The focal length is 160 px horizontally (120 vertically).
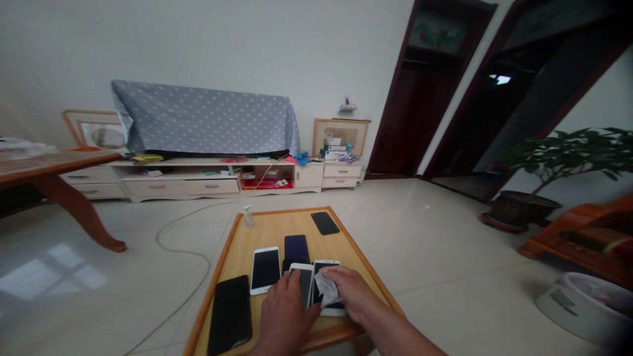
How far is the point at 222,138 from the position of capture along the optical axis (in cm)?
154.1

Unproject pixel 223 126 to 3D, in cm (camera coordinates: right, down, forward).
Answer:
(-88.3, -69.6, 147.7)

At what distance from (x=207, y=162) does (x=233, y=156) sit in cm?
26.2

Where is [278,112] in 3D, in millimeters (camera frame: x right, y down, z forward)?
(-372, -878, 1482)

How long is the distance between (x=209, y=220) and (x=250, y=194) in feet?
1.619

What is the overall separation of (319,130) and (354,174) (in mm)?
816

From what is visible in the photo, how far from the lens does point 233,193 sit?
1.714m

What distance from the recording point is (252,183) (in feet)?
6.254

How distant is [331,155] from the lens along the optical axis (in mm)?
1805

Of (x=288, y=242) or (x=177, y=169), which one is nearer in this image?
(x=288, y=242)

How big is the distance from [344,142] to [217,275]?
197.9cm

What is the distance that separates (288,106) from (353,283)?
5.653 ft

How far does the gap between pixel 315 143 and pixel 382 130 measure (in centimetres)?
98.9

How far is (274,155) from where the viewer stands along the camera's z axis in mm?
1810

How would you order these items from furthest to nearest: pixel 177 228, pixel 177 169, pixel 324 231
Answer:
pixel 177 169, pixel 177 228, pixel 324 231

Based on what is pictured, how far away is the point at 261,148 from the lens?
1.671 meters

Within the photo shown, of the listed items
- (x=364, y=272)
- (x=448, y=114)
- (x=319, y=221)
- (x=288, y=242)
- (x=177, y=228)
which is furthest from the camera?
(x=448, y=114)

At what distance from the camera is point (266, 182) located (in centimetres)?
194.0

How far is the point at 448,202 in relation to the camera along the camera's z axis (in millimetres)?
2073

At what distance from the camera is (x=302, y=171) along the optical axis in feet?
5.549

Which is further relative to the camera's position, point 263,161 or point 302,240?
point 263,161

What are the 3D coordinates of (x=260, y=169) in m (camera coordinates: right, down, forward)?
(-0.719, -0.219, 1.966)
